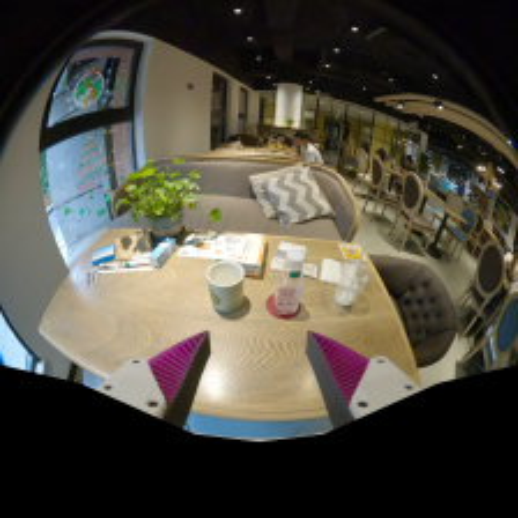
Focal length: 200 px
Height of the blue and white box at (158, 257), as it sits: 4.2 cm
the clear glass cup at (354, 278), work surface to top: 11.0 cm
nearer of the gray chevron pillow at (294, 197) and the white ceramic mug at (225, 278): the white ceramic mug
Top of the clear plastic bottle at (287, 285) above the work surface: 16.1 cm
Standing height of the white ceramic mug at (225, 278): 9.7 cm
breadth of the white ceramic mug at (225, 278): 7.6 cm
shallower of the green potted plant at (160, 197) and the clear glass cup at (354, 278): the clear glass cup
